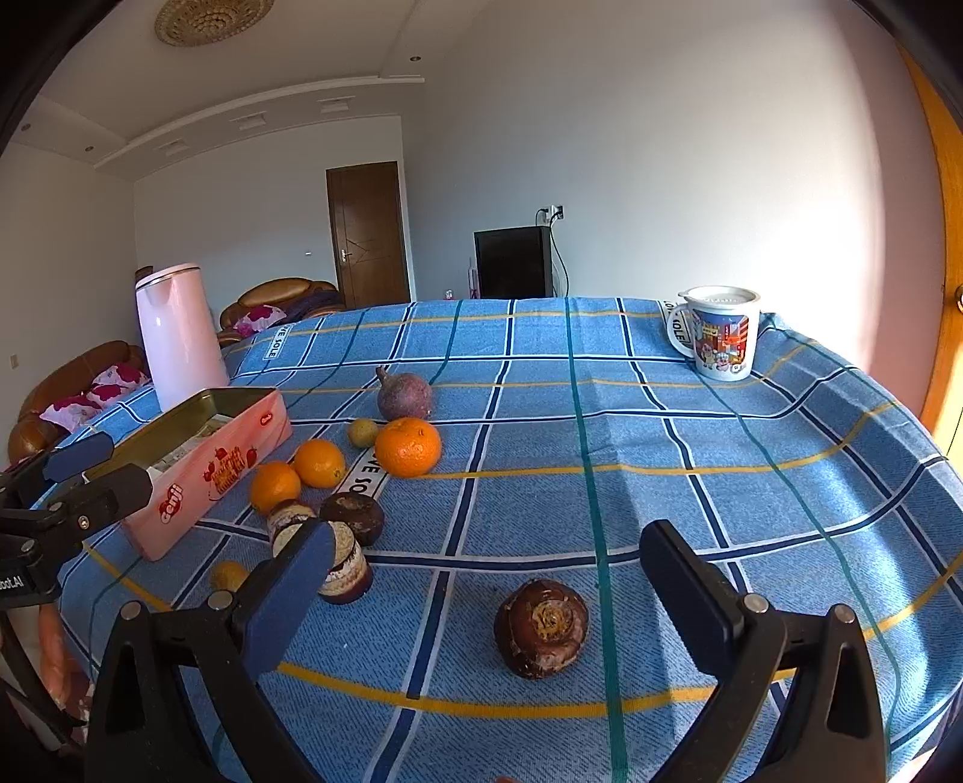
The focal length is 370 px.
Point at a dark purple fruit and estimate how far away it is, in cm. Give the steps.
Location: (406, 393)
Edges: (379, 394), (431, 392)
Size in pixels = √((431 − 379)² + (394 − 392)²) = 52 px
Real size ≈ 4.6 cm
Depth = focal length × real size / size in pixels = 370 × 4.6 / 52 = 32.7 cm
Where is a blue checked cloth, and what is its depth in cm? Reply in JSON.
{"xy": [579, 430], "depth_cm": 28.4}
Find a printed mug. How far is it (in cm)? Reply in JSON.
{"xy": [714, 330], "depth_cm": 34.3}
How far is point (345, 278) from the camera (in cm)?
401.1
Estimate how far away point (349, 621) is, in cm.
14.8
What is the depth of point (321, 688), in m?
0.114
